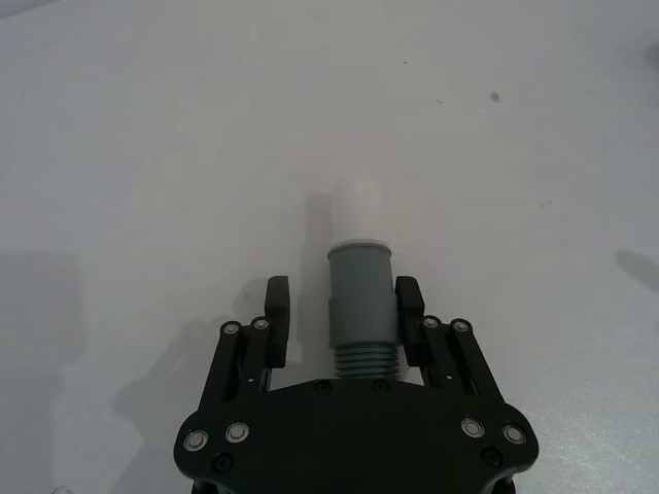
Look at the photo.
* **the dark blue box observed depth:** No dark blue box visible.
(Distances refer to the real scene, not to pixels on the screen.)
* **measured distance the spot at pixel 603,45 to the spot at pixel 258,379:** 25.1 centimeters.
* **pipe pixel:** 359,298
